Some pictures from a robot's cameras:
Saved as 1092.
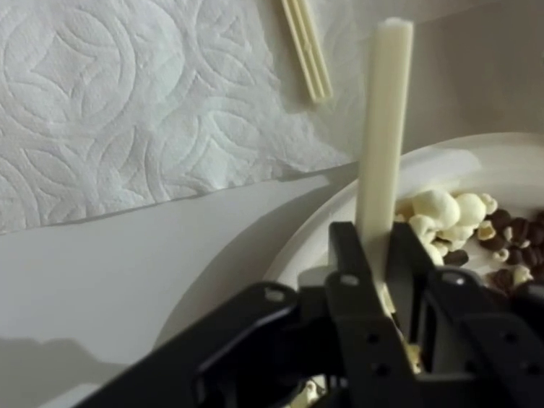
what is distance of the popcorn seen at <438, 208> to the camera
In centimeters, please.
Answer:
20.2 cm.
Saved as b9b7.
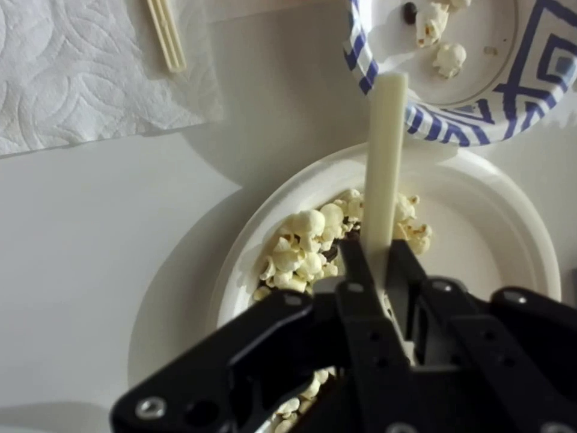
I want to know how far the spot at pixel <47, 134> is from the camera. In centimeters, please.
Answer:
21.4 cm.
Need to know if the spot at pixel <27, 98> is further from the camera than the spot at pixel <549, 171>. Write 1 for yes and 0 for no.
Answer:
0
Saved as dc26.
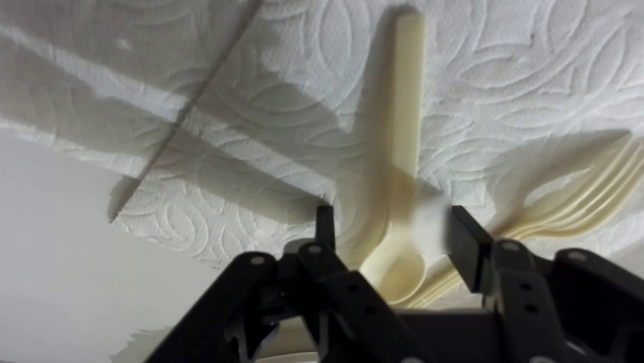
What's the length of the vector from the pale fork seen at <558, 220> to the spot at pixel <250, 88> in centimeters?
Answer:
14.7 cm.
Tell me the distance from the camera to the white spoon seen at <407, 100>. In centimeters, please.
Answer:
13.0 cm.
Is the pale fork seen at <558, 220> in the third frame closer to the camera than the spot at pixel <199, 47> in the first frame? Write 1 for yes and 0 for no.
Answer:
1
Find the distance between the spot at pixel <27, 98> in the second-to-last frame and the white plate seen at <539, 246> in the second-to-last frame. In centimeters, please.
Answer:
29.2 cm.
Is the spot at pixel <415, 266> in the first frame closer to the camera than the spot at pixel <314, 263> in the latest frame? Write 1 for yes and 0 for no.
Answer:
0
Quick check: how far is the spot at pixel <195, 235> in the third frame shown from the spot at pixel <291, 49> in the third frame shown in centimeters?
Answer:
9.7 cm.
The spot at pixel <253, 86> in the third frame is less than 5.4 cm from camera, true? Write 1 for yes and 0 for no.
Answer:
0
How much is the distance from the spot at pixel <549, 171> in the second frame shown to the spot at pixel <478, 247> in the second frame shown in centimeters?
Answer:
7.0 cm.
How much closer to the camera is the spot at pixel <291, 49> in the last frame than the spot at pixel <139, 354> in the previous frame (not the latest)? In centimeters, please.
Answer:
12.5 cm.
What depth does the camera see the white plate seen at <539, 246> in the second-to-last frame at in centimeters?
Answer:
26.9 cm.
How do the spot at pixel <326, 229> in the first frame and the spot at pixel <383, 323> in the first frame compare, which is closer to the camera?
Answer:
The spot at pixel <383, 323> in the first frame.
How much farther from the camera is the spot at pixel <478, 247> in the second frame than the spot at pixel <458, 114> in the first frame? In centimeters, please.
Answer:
5.8 cm.
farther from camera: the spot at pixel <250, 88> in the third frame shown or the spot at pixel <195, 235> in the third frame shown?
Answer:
The spot at pixel <195, 235> in the third frame shown.
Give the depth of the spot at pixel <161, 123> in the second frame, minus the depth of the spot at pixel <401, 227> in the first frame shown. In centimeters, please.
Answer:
6.2 cm.
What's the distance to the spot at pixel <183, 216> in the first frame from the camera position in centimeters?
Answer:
22.1 cm.
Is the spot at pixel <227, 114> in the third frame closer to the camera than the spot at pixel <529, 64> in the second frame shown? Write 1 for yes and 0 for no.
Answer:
1
